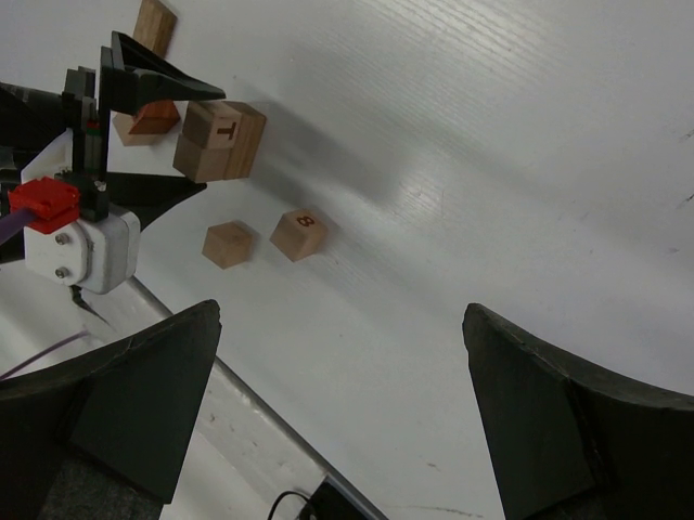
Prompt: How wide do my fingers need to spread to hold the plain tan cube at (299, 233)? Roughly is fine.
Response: 4 cm.

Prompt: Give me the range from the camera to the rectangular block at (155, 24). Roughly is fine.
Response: 38 cm.

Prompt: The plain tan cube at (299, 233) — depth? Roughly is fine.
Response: 34 cm.

